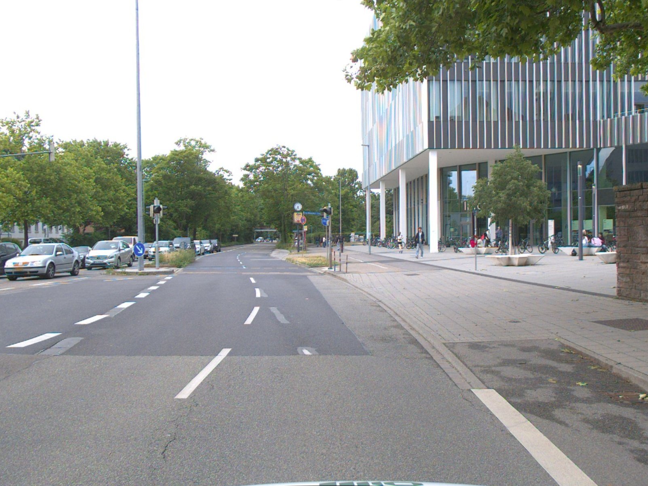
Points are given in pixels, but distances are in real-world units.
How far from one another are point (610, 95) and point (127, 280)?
44686mm

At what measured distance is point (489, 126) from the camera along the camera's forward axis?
176 ft

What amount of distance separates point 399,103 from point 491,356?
58201 mm

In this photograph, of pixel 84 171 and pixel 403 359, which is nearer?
pixel 403 359

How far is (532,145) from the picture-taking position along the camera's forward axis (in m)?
53.9

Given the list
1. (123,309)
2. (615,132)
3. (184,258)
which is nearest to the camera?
(123,309)

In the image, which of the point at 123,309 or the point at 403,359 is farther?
the point at 123,309

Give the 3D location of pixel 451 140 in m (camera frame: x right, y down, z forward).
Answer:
(10.43, -7.99, 53.36)

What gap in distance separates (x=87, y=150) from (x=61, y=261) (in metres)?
51.4

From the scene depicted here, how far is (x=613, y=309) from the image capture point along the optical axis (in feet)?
39.7

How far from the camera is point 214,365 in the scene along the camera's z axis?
25.9ft

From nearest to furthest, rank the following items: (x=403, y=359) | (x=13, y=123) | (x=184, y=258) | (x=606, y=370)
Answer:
(x=606, y=370) < (x=403, y=359) < (x=184, y=258) < (x=13, y=123)

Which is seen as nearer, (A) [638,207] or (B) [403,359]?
(B) [403,359]

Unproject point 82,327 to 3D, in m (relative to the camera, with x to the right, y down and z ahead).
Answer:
(-4.20, 1.39, 11.46)

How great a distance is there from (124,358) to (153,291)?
37.7ft

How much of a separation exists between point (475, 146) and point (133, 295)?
133 ft

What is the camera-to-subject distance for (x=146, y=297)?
56.7ft

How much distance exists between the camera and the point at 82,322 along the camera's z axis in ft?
39.8

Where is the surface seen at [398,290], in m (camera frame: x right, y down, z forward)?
(2.18, 1.33, 19.18)

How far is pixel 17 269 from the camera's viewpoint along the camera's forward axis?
26323mm

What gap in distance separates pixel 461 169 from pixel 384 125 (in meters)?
12.0

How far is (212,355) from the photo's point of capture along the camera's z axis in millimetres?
8580

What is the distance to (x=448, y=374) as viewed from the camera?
7.57 metres
